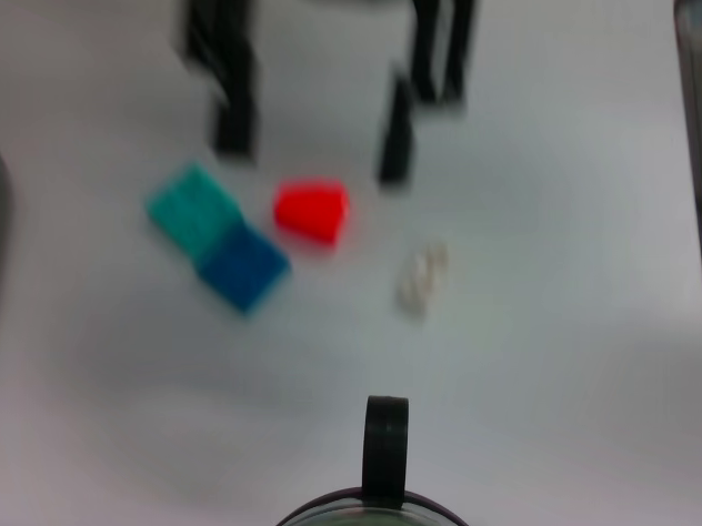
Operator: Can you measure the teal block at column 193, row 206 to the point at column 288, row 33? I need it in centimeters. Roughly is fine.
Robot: It's about 12 cm.
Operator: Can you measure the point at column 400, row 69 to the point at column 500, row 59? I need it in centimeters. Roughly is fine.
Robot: It's about 6 cm.
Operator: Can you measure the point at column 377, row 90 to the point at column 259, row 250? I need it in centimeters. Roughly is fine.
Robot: It's about 12 cm.
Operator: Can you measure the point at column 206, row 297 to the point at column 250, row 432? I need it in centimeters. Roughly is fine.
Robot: It's about 7 cm.
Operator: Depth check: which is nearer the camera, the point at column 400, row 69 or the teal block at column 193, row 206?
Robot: The teal block at column 193, row 206, I think.
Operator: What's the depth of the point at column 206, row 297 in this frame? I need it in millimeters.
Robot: Somewhere near 313 mm.
